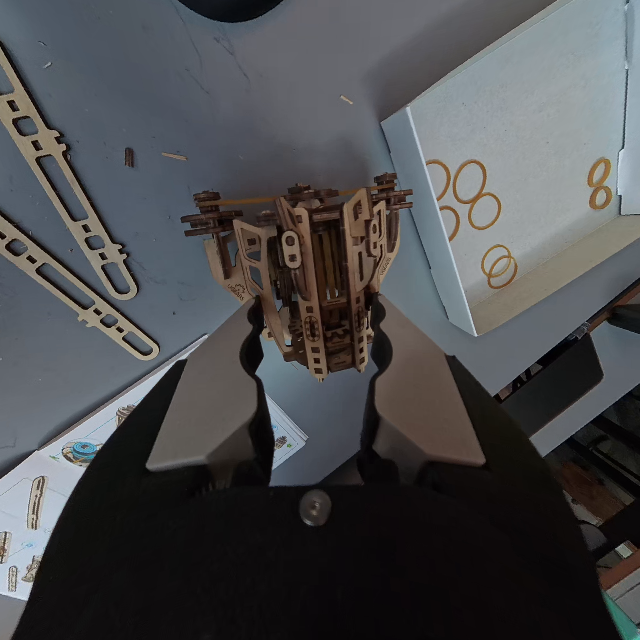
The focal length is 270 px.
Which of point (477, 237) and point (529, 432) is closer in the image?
point (477, 237)

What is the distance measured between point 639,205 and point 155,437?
368mm

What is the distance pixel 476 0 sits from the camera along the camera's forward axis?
15.7 centimetres

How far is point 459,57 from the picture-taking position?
16.7 cm

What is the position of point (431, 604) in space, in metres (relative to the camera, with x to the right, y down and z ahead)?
(0.016, 0.042, 0.039)

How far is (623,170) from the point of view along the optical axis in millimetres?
222

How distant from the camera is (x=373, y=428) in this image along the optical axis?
0.237 feet

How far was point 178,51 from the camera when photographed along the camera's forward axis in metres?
0.136

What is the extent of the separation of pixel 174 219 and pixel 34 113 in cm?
7.1

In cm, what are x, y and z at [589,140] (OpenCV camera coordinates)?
(20.8, -13.8, 20.8)

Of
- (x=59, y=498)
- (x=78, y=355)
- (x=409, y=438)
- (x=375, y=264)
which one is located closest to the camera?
(x=409, y=438)

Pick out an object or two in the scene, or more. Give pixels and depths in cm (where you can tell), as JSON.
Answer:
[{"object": "white tray", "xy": [519, 104], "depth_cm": 18.5}, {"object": "grey table", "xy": [173, 86], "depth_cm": 14.1}, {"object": "booklet", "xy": [69, 468], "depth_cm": 20.5}, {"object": "model", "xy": [311, 277], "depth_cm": 11.9}, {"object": "rubber band", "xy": [259, 201]}]

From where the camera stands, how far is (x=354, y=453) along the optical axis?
0.284 m

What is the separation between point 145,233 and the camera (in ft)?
0.538

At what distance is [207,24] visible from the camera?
5.33 inches

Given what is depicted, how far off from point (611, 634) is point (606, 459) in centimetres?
287.0

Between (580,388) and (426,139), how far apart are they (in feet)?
1.178

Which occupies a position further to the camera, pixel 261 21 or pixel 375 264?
pixel 261 21
